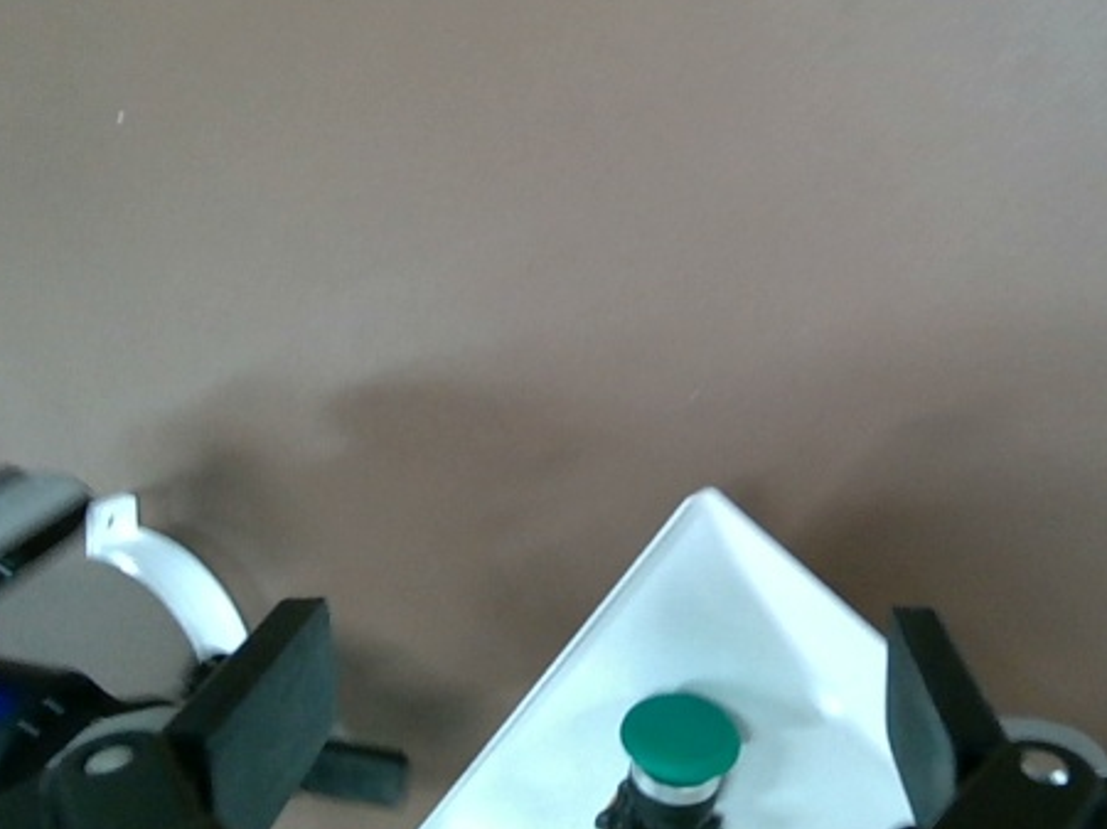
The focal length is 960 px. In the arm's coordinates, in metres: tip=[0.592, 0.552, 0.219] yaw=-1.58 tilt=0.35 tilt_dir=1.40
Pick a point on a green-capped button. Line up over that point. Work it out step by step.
Green-capped button: pixel (682, 736)
Going straight down, the gripper lands at: (841, 401)
Error right in the image ≈ -0.037 m
Error up in the image ≈ -0.097 m
Image right, in the arm's axes = (cos(yaw), sin(yaw)) = (cos(-1.58), sin(-1.58)) = (-0.009, -1.000)
Image up, in the arm's axes = (-sin(yaw), cos(yaw)) = (1.000, -0.009)
Move = error right × image right + error up × image up = -0.037 × (-0.009, -1.000) + (-0.097) × (1.000, -0.009) = (-0.097, 0.038) m
New position = tip + move = (0.592, 0.552) + (-0.097, 0.038) = (0.495, 0.590) m
Length of the move = √((-0.097)² + 0.038²) = 0.104 m
Already lined up (within 0.02 m)? 0.104 ≥ 0.02, so no
